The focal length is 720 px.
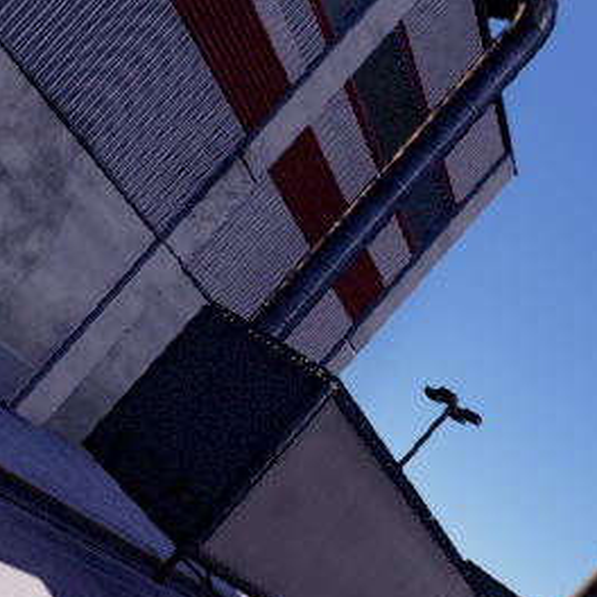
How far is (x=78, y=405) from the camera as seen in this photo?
16.1 m

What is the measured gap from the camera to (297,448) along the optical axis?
9.12 m

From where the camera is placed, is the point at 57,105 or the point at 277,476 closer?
the point at 277,476

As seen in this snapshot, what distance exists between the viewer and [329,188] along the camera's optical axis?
19.3m

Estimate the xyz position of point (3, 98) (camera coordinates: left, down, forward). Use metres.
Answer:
(5.12, -3.45, 12.15)

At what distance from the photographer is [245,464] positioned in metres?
8.83

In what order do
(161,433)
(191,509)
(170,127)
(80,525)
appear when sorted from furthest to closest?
(170,127)
(80,525)
(161,433)
(191,509)

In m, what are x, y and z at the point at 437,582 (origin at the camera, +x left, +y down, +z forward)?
(-2.53, 5.43, 14.08)

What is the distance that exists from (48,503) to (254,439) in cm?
367

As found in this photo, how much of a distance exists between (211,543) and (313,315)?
1273 centimetres

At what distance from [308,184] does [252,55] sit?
12.6 feet

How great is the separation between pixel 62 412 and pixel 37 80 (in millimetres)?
7368

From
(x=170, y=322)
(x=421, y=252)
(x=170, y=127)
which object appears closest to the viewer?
(x=170, y=127)

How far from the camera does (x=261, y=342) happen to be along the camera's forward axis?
9.85 meters

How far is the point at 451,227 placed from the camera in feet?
78.0

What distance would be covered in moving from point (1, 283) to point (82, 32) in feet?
15.8

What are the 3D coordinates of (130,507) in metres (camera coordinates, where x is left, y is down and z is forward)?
(3.76, 4.70, 15.41)

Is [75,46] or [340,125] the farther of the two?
[340,125]

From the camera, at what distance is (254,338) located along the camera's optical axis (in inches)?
391

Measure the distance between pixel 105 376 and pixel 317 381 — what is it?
8.62m

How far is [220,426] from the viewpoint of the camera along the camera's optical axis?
9300 millimetres

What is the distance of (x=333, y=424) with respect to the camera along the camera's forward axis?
9444mm
